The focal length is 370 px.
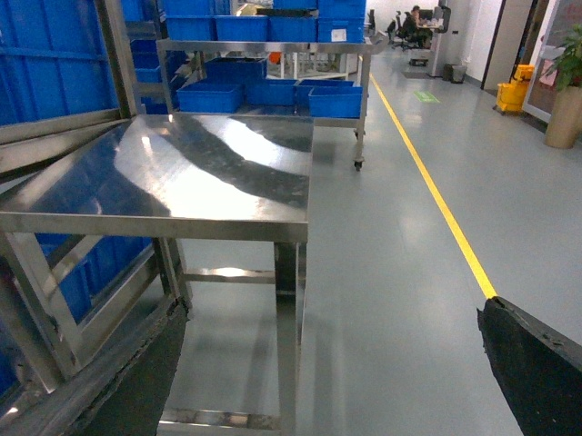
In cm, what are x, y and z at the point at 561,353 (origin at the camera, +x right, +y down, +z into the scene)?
(5.7, 2.8, 7.8)

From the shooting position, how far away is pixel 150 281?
1363mm

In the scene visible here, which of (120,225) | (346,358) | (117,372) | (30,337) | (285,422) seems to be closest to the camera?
(117,372)

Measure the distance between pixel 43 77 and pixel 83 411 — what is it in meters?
1.04

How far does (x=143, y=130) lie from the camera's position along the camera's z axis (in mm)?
999

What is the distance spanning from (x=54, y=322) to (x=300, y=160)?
610mm

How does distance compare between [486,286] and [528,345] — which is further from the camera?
[486,286]

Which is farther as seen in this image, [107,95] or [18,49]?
[107,95]

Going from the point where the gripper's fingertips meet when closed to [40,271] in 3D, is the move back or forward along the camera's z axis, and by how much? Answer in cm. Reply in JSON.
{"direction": "forward", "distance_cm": 57.5}

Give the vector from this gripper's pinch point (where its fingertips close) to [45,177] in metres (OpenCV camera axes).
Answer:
(-0.502, -0.116, 0.609)

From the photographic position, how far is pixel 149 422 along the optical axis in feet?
0.26

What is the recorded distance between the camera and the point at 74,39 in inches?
36.56

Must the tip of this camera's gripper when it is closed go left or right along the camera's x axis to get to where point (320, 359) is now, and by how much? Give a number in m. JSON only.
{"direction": "right", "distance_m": 0.072}

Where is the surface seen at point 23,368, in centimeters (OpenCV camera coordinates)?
(-56.8, 29.7, 75.1)

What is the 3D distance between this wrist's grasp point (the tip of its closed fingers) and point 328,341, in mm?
1347

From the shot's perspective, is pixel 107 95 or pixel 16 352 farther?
pixel 107 95

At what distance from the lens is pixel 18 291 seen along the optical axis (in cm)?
68.9

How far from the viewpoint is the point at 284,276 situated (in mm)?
632

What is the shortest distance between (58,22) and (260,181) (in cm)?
67.3

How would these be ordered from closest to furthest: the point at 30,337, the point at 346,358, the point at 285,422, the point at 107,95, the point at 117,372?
1. the point at 117,372
2. the point at 30,337
3. the point at 285,422
4. the point at 107,95
5. the point at 346,358

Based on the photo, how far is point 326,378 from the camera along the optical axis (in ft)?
4.05

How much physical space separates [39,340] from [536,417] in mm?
913

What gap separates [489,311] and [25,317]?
0.86 metres

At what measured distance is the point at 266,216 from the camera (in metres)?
0.58

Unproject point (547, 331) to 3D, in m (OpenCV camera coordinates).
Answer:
(0.062, 0.027, 0.090)

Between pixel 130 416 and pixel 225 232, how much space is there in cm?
51.0

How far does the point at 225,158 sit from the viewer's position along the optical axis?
809 mm
